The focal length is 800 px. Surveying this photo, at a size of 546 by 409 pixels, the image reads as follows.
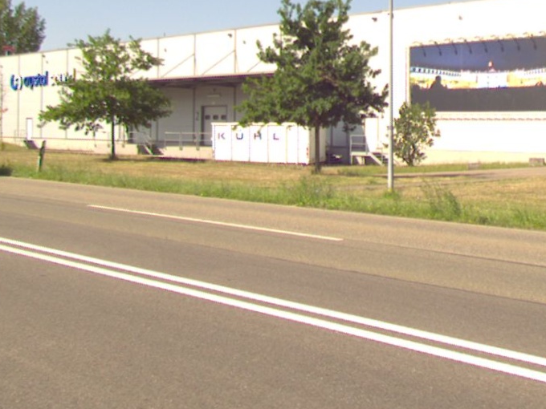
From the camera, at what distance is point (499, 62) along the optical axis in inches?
1645

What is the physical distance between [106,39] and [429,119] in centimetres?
1638

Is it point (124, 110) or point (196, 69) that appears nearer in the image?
point (124, 110)

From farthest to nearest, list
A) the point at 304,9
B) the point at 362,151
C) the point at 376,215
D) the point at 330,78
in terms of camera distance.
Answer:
the point at 362,151 > the point at 304,9 > the point at 330,78 > the point at 376,215

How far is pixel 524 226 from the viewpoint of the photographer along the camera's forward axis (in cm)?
1196

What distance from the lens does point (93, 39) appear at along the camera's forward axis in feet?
131

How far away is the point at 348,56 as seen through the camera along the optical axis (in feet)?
88.3

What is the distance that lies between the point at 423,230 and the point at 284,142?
36.6 metres

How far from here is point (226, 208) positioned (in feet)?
50.7

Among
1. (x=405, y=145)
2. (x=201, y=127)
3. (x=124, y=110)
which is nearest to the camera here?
(x=124, y=110)

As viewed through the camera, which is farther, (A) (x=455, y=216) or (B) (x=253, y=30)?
(B) (x=253, y=30)

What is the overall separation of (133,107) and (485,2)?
19.5 meters

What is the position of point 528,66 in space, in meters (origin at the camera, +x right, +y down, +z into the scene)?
(13.47, -6.97, 40.54)

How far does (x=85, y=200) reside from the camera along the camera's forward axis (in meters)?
16.9

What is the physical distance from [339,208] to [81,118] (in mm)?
25569

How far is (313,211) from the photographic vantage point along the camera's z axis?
1518 centimetres

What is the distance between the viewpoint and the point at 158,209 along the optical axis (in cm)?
1505

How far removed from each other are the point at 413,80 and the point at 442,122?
317 cm

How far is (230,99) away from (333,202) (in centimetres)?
4507

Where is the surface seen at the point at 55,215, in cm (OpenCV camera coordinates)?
(-350, 13, 1375)

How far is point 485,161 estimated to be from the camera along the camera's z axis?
140ft

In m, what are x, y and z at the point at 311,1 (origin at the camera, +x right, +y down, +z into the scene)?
(1.33, -6.80, 27.13)
